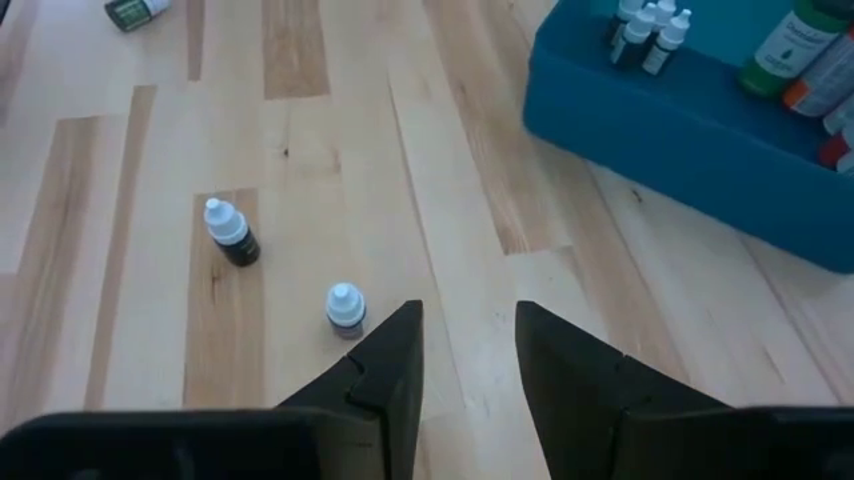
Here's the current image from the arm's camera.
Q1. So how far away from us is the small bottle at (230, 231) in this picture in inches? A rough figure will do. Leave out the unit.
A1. 8

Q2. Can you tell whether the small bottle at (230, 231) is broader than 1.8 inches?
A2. Nope

